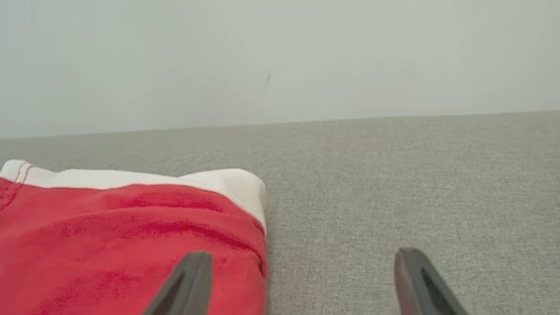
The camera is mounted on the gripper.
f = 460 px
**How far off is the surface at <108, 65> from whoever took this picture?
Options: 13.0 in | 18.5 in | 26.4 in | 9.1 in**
26.4 in

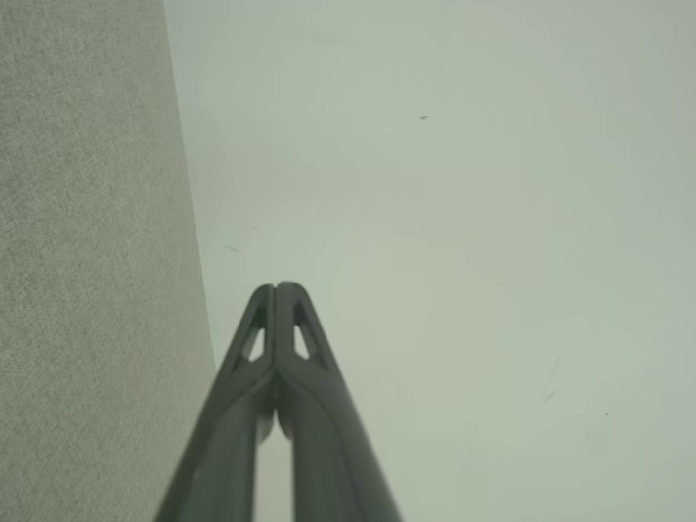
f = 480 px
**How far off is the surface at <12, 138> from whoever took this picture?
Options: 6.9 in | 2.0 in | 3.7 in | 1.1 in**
6.9 in

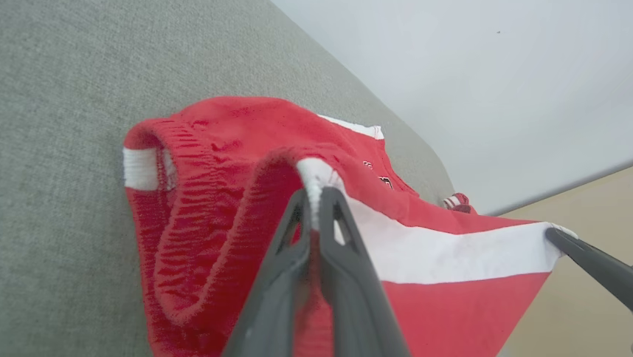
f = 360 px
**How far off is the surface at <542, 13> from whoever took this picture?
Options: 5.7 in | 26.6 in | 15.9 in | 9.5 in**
26.6 in

